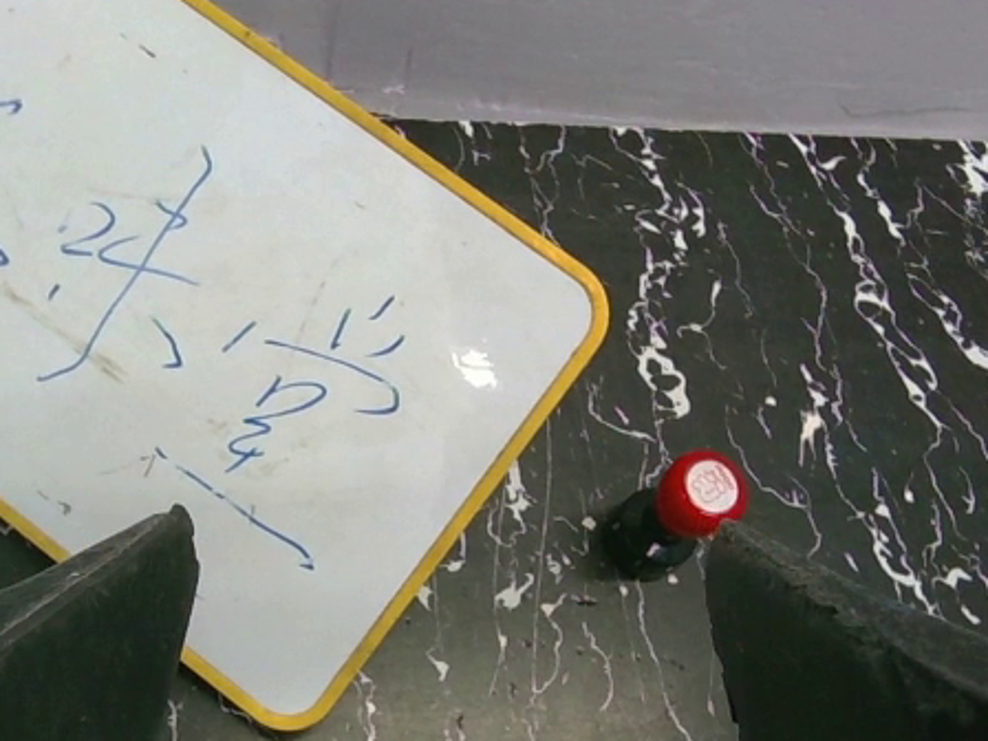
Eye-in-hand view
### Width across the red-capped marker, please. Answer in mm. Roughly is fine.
~29 millimeters

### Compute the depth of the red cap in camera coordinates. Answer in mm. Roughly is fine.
~356 millimeters

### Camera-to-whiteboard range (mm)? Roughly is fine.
~331 millimeters

